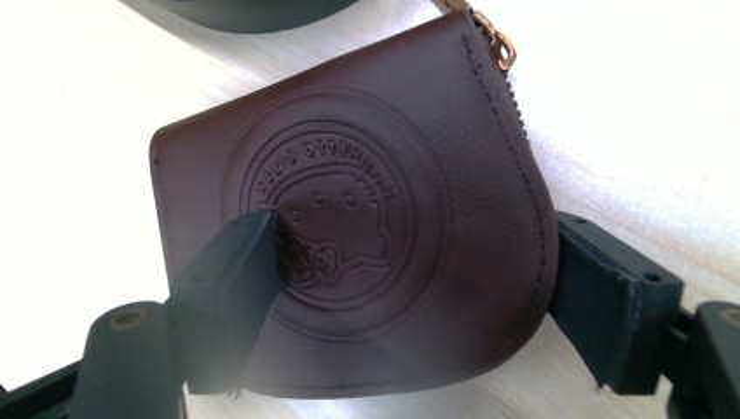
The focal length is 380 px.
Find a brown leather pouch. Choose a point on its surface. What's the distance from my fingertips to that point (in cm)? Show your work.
Where the fingertips would meet: pixel (399, 231), depth ~ 11.2 cm
Brown leather pouch: pixel (376, 145), depth ~ 8.9 cm
Ahead = object depth - fingertip depth = 8.9 - 11.2 = -2.3 cm
Right of the fingertips ~ -0.7 cm
Down from the fingertips ~ -2.1 cm
Distance = sqrt(ahead**2 + right**2 + down**2) = sqrt((-2.3)**2 + (-0.7)**2 + (-2.1)**2) = 3.2 cm
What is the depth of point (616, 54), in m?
0.10
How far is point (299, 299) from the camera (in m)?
0.10
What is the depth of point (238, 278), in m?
0.07
